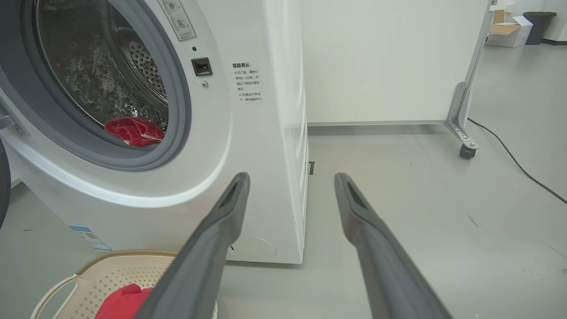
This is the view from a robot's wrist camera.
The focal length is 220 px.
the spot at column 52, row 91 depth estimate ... 37.0 centimeters
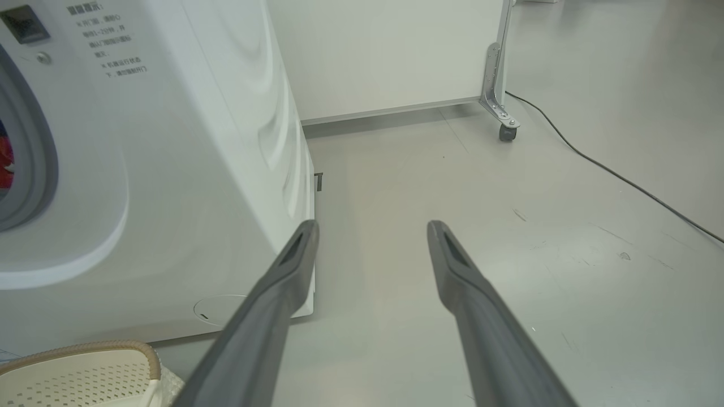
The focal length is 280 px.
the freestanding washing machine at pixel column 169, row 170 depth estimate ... 23.4 centimeters
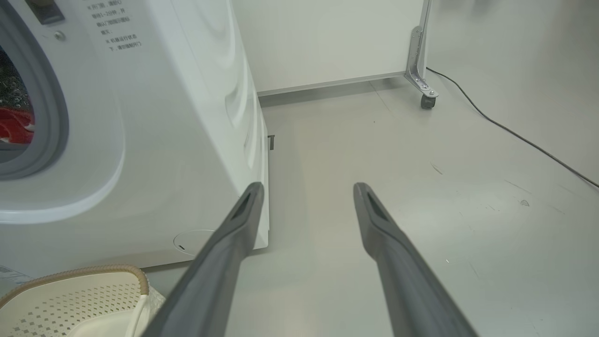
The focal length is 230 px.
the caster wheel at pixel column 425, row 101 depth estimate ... 75.5 centimeters
